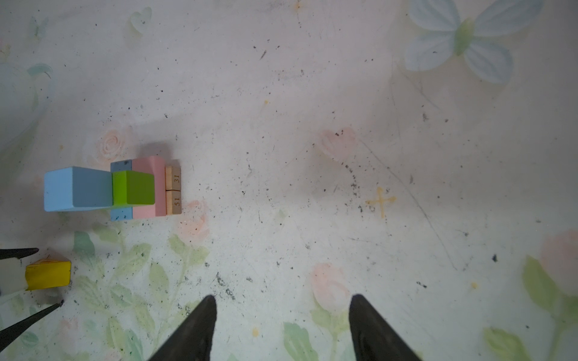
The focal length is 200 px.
### Where the blue cube near (77,188) currently is, that's where the green brick near (133,184) should go; what's the move in the camera's left/right, up/down and forward/back directions?
Left 0.022 m; down 0.003 m; back 0.030 m.

### As seen in the picture, which way should the gripper move horizontally to make room between itself and the pink brick near (151,164)?
Right.

### Would the fingertips stop short of being level with the light blue brick near (121,213) if the gripper moved 0.05 m the way it points? (Y/N)
Y.

### Is the light blue brick near (121,213) located left or right of the gripper in the camera view?
Left.

